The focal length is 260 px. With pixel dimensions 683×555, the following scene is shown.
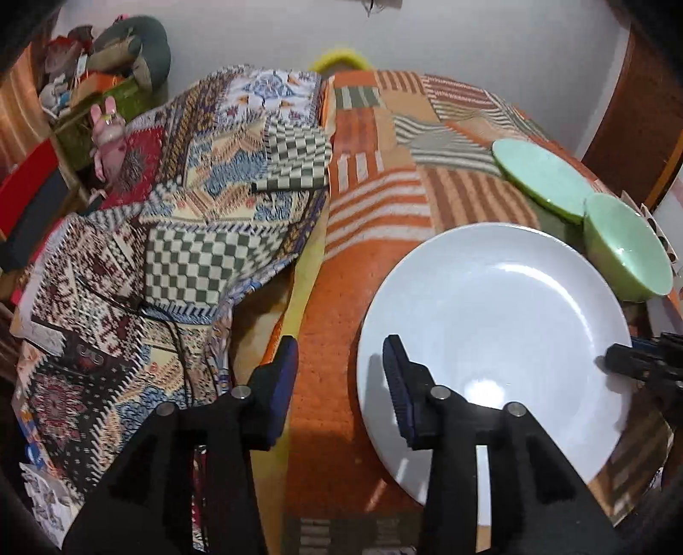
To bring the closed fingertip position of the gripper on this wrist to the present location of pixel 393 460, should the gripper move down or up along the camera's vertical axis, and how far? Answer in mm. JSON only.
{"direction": "down", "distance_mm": 51}

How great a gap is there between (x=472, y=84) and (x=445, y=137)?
4.298ft

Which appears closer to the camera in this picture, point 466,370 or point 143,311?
point 466,370

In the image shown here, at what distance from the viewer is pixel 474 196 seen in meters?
0.221

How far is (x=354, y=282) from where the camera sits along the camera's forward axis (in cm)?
17.7

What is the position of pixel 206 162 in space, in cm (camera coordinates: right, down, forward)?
(-24.6, -20.4, 39.6)

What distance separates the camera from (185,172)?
15.51 inches

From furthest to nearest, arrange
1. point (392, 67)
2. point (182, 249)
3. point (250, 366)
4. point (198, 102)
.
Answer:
point (392, 67)
point (198, 102)
point (182, 249)
point (250, 366)

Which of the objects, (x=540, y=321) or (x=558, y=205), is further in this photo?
(x=558, y=205)

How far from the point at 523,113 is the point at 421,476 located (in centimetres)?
88.9

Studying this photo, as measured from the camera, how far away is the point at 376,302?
14.6 centimetres

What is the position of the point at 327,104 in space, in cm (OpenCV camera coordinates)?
(-3.2, -35.8, 46.4)

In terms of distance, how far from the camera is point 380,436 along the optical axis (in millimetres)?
106

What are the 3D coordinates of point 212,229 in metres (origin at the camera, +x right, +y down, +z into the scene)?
(-0.166, -0.059, 0.302)

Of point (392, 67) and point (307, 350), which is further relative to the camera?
point (392, 67)

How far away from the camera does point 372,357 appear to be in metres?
0.130

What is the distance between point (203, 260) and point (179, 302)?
0.060 meters

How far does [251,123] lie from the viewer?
380 millimetres

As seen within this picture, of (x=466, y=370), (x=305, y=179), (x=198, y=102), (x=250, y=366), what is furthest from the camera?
(x=198, y=102)

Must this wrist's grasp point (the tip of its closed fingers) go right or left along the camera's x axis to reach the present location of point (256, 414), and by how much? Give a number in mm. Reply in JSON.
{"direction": "left", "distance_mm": 26}

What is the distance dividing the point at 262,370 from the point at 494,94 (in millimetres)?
875

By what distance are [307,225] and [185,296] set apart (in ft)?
0.559

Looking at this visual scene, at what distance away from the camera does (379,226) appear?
203 millimetres

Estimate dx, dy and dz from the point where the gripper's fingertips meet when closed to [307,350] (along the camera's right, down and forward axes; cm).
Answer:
(-2.1, 1.0, 2.1)

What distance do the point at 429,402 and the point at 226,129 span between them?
504mm

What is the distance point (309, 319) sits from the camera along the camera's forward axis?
0.168 meters

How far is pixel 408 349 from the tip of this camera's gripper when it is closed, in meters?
0.037
